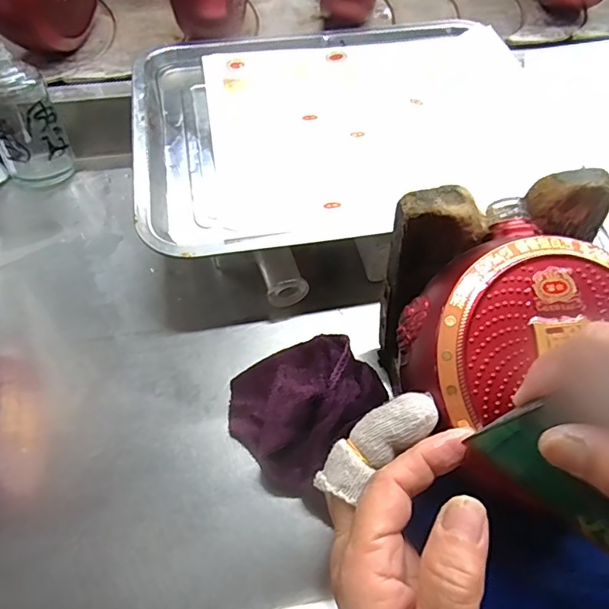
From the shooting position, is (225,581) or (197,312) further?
(197,312)

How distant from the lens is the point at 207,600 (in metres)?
0.287

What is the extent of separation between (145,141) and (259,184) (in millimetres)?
94

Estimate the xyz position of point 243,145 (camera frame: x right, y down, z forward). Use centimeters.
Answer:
(-5.1, -13.4, 42.0)

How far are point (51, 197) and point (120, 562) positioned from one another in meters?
0.317

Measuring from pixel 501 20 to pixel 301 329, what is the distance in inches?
17.62

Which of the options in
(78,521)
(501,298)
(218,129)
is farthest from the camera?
(218,129)

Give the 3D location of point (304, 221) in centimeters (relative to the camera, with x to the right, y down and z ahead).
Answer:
(0.0, -6.0, 35.9)

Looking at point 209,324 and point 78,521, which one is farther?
point 209,324

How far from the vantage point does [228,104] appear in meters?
0.441

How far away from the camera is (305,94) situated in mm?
456

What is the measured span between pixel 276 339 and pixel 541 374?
21.0cm

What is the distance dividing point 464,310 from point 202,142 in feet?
0.914

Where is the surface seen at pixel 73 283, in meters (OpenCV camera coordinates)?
(-0.183, -0.016, 0.396)

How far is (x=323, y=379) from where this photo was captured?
33.0 centimetres

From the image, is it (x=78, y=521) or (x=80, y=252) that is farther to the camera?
(x=80, y=252)

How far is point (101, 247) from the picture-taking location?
41.6cm

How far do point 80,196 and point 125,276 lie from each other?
109 millimetres

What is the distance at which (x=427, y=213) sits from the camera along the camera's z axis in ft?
0.865

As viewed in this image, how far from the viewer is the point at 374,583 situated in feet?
0.625

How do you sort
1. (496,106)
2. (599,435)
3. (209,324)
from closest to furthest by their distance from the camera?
(599,435), (209,324), (496,106)

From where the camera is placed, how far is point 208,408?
1.130 feet

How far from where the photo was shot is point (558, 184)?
0.275m
